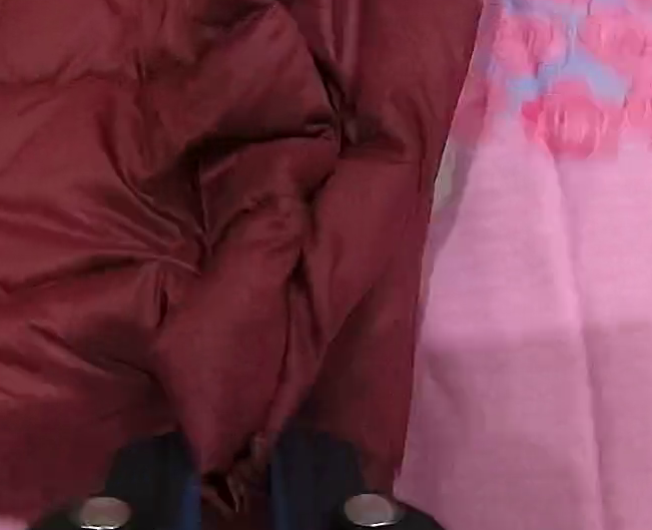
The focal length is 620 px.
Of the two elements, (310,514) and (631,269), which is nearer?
(310,514)

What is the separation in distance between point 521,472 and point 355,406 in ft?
0.117

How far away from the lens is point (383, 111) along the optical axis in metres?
0.116

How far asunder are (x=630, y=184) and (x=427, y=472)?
79 mm

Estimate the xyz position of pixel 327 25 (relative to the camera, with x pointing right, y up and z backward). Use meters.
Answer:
(0.001, 0.049, -0.120)

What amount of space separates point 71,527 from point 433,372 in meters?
0.080

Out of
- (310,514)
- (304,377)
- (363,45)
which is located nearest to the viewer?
(310,514)

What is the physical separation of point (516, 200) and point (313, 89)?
56 millimetres

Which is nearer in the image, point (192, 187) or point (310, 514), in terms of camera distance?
point (310, 514)

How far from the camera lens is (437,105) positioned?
117mm

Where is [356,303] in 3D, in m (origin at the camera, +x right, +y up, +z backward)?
(0.005, -0.007, -0.108)

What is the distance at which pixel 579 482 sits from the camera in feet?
0.347

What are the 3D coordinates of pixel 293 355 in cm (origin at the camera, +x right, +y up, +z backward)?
(-0.5, -1.5, -10.1)

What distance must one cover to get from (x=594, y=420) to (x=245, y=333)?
70 mm

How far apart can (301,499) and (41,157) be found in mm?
90

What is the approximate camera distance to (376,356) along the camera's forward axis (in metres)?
0.113

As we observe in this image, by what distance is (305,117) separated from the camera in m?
0.116

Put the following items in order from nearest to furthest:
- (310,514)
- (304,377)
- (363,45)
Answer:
1. (310,514)
2. (304,377)
3. (363,45)

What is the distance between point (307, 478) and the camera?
0.286 feet

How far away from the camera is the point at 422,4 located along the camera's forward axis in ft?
0.403

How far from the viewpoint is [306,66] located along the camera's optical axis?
0.115 meters

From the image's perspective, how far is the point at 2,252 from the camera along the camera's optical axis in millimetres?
118
